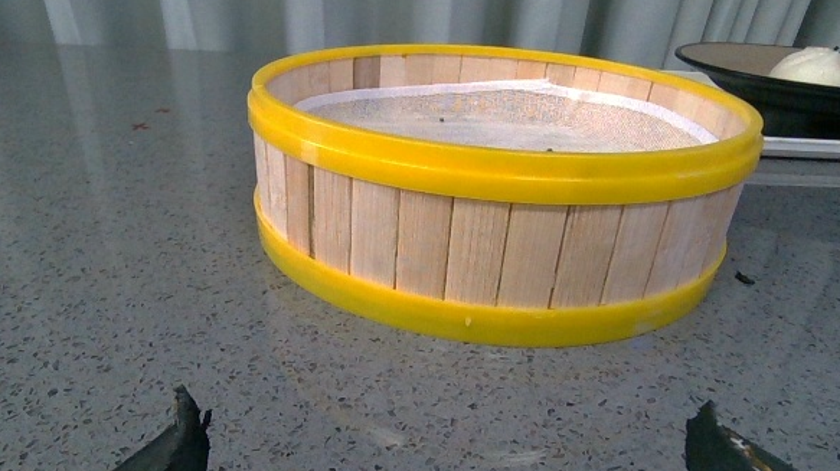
Distance between end-effector fingertips and the yellow-rimmed steamer basket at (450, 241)?
Options: 0.056 meters | 0.021 meters | 0.034 meters | 0.093 meters
0.093 meters
